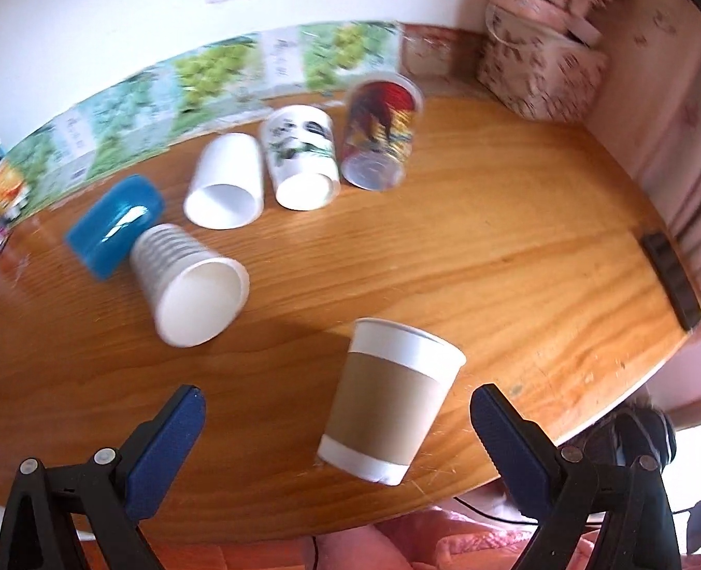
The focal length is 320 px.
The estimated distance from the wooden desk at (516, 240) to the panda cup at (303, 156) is 21.8 cm.
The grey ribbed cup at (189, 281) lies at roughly 18.5 cm from the camera.
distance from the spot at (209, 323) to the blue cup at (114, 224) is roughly 14.4 cm
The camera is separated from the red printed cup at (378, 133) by 26.5 cm.
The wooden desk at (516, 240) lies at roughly 28.7 cm from the camera.
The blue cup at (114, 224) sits 23.3 cm from the camera.
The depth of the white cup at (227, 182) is 24.1 cm.
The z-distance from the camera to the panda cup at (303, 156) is 25.5 cm.
